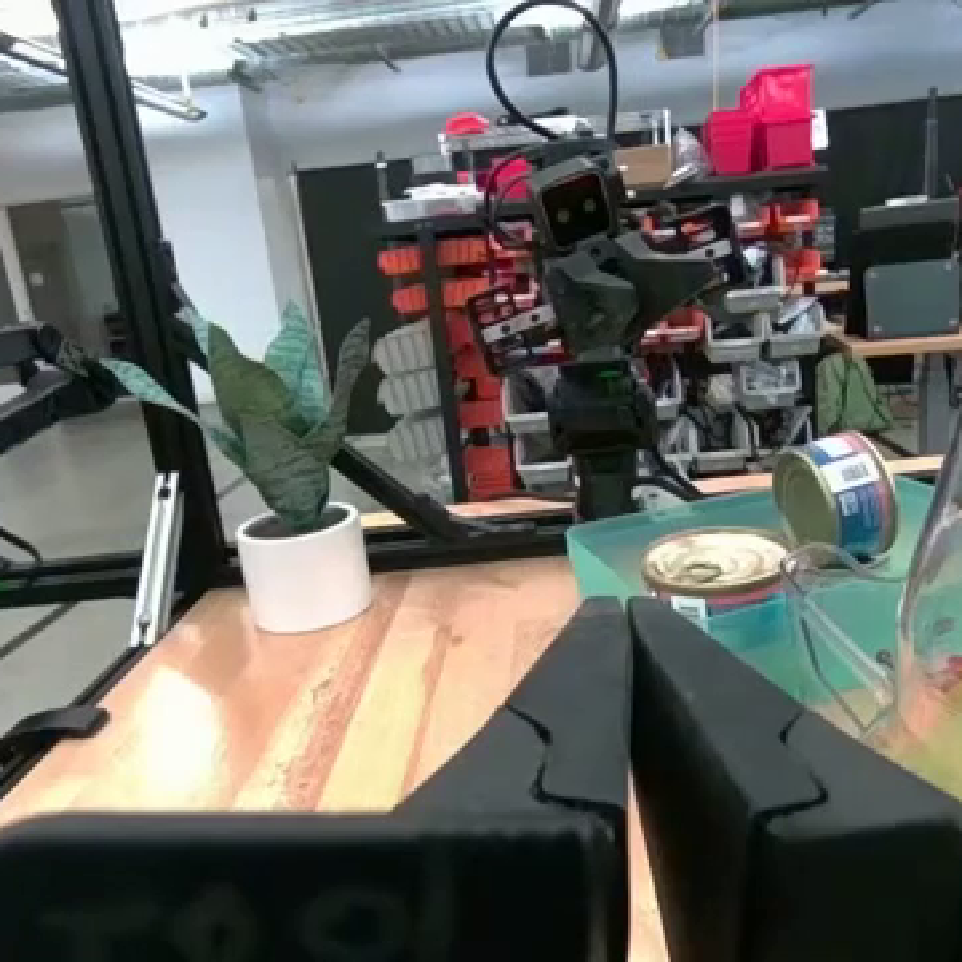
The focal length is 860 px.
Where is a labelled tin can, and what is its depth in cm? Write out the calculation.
Position in the image: (832, 482)
Endpoints: (776, 497), (896, 497)
Size in the image = 896 - 776 = 120 px
Real size ≈ 7.1 cm
Distance from the camera = focal length * real size / size in the image = 860 * 7.1 / 120 = 50.9 cm
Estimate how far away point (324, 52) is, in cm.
441.3
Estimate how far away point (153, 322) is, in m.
0.69
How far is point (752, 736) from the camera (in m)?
0.07
